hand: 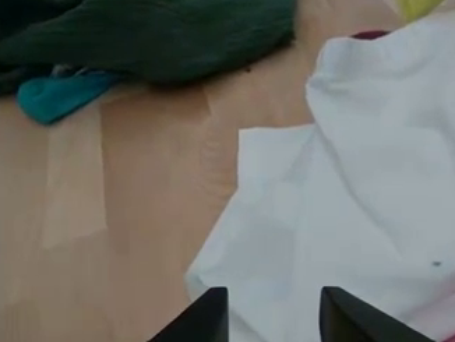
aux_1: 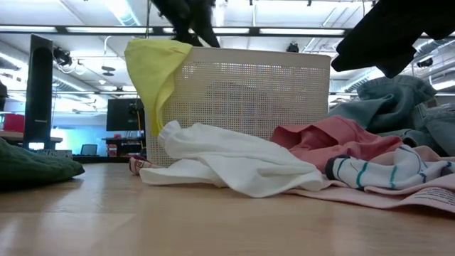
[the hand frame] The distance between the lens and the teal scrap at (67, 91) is 38 cm.
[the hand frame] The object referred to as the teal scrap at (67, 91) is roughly 7 cm long.
